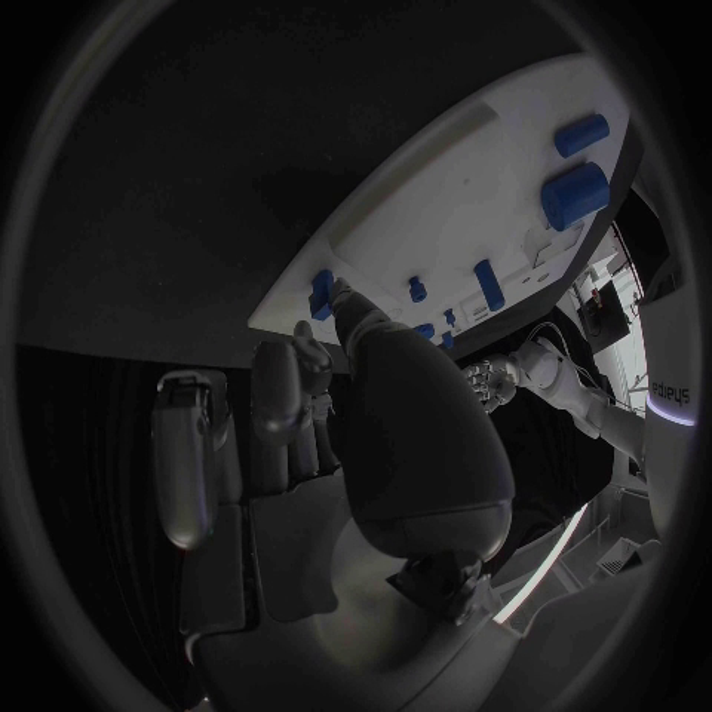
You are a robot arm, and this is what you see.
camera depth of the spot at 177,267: 0.100 m
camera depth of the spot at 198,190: 0.070 m
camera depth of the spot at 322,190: 0.096 m
